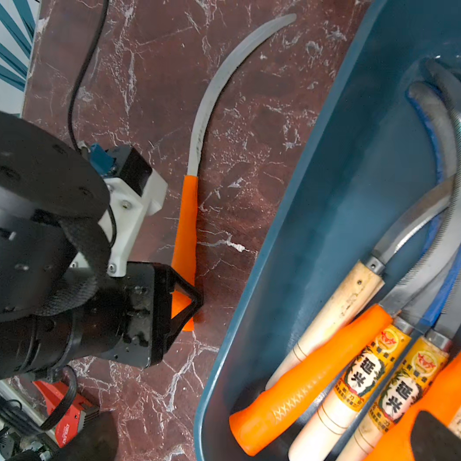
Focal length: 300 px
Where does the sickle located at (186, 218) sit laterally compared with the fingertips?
Left: 77 mm
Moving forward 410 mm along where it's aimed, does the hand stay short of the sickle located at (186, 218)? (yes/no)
No
